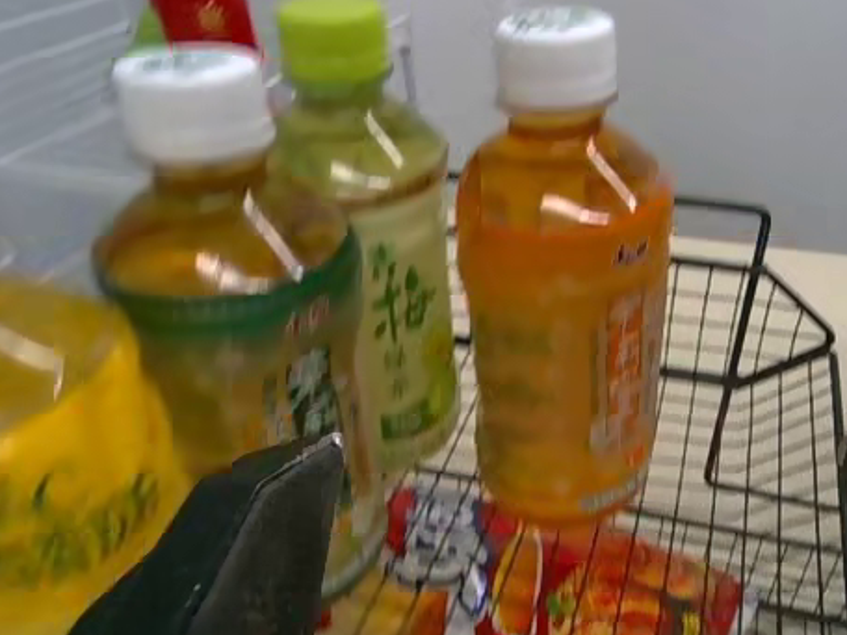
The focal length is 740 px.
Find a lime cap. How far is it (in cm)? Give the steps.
Pixel: (333, 32)
Opposite edges: (280, 40), (388, 34)
Apparent size = √((388 - 280)² + (40 - 34)²) = 108 px
Actual size ≈ 2.9 cm
Distance from the camera = focal length · actual size / apparent size = 740 · 2.9 / 108 = 19.9 cm
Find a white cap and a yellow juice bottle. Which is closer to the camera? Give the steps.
White cap: at (192, 101), depth ≈ 14.7 cm
Yellow juice bottle: at (563, 207), depth ≈ 18.8 cm
Compare the depths: 14.7 < 18.8
Closer to the camera: white cap
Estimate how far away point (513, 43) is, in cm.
17.6
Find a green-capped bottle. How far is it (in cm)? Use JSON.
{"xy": [353, 143], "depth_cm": 20.8}
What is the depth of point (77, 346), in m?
0.131
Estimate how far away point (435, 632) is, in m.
0.278
